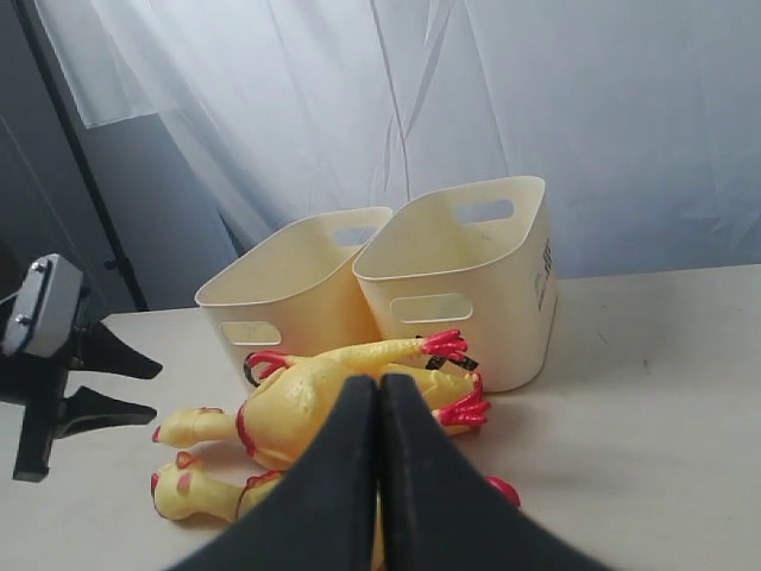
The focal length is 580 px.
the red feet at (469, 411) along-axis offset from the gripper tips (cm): 28
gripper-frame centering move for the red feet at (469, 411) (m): right: 0.07 / down: 0.19
